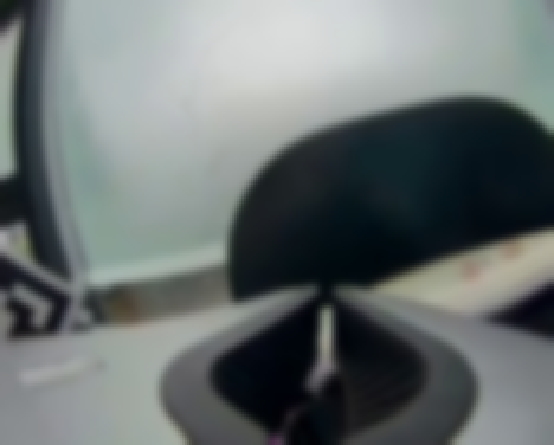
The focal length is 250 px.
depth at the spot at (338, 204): 0.246 m
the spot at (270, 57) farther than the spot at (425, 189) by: 0.258 m
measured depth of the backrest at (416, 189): 0.230 m
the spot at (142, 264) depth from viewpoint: 0.657 m
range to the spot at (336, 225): 0.248 m
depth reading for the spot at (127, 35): 0.536 m
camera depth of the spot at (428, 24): 0.398 m
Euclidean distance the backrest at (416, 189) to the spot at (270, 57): 0.450 m
